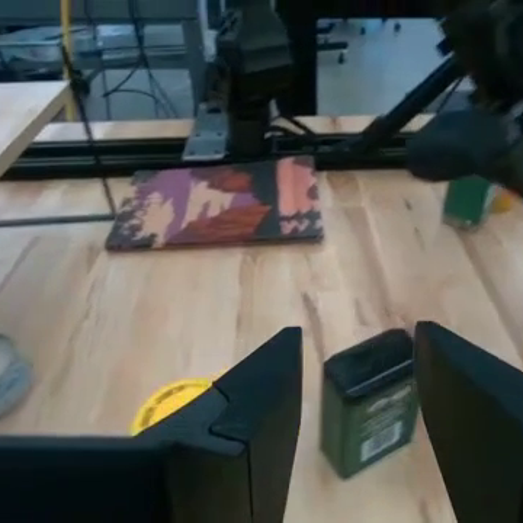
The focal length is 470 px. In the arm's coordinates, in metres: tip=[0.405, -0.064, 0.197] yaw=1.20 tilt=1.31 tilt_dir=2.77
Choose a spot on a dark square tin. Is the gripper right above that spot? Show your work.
Dark square tin: at (366, 400)
Going straight down, the gripper lands: below the picture
Offset right in the picture ≈ 0.016 m
Offset up in the picture ≈ 0.082 m
Picture right, in the arm's axes = (cos(yaw), sin(yaw)) = (cos(1.20), sin(1.20)) = (0.362, 0.932)
Picture up, in the arm's axes = (-sin(yaw), cos(yaw)) = (-0.932, 0.362)
Move = offset right · picture right + offset up · picture up = 0.016 · (0.362, 0.932) + 0.082 · (-0.932, 0.362) = (-0.071, 0.045) m
New position = tip + move = (0.405, -0.064) + (-0.071, 0.045) = (0.334, -0.019) m
Length of the move = √((-0.071)² + 0.045²) = 0.084 m
Lined up (within 0.02 m)? 0.084 ≥ 0.02, so no
